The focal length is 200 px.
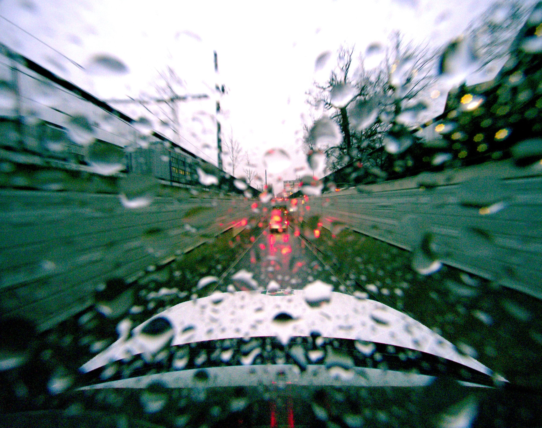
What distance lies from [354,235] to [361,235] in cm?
70

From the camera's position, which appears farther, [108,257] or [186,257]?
[186,257]

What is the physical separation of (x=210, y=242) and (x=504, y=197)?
6.25 meters

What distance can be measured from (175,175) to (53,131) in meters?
2.61

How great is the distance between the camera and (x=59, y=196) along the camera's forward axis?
201 centimetres

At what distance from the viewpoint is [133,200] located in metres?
3.02

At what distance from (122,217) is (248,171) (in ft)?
82.7

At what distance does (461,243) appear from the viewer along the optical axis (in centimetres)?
297

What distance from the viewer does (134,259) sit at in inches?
117

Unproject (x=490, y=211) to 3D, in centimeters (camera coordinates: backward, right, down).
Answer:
(-257, 274, -2)

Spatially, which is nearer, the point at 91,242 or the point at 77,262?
the point at 77,262

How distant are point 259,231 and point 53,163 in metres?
15.9

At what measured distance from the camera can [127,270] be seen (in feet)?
9.37

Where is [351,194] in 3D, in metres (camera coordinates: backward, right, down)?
(-7.41, 2.81, -0.65)

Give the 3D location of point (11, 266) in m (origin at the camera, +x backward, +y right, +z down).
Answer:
(-1.63, -2.12, 0.43)

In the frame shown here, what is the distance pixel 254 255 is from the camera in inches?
290

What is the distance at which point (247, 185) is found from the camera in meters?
15.8

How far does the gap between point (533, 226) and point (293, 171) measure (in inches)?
1391

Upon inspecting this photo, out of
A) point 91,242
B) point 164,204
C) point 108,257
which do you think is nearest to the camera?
point 91,242

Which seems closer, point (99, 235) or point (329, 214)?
point (99, 235)

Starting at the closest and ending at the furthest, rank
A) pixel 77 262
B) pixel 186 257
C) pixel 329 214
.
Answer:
pixel 77 262 → pixel 186 257 → pixel 329 214

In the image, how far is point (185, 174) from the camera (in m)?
5.23

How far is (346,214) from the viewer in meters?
7.98
